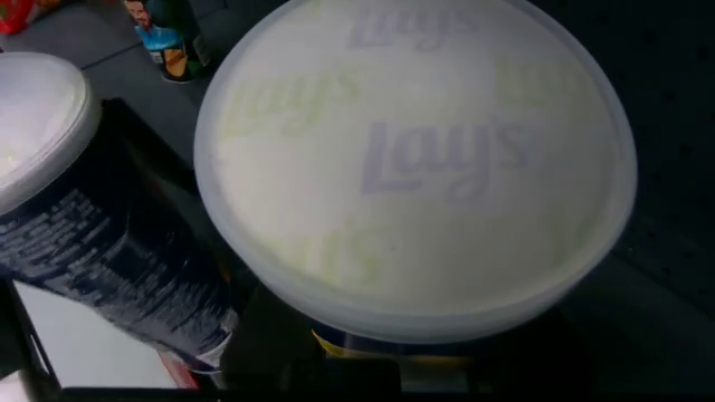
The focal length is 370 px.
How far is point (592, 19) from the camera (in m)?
0.209
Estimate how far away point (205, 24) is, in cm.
51.6
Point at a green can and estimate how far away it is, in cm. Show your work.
Location: (164, 20)
Endpoints: (144, 46), (196, 22)
Apparent size = sqrt((196 - 144)**2 + (46 - 22)**2) = 57 px
True size ~ 6.2 cm
Distance = focal length * true size / apparent size = 370 * 6.2 / 57 = 40.2 cm
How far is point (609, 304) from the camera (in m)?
0.264
